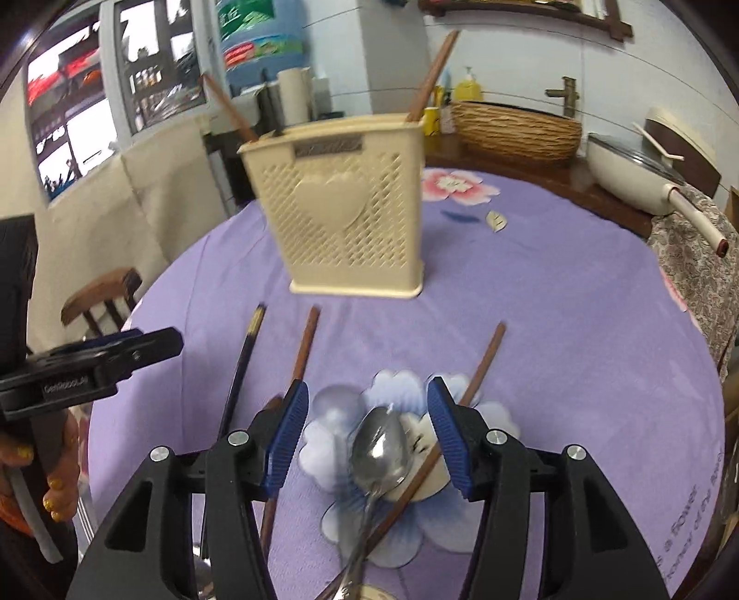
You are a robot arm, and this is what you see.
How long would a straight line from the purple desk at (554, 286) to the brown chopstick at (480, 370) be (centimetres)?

About 14 centimetres

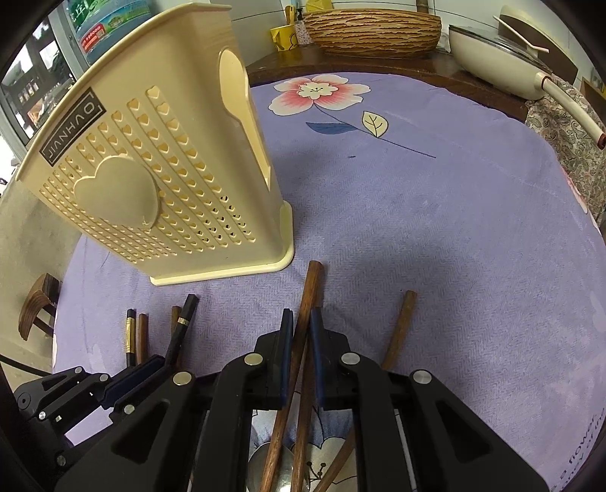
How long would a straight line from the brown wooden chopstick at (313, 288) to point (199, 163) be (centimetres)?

About 10 centimetres

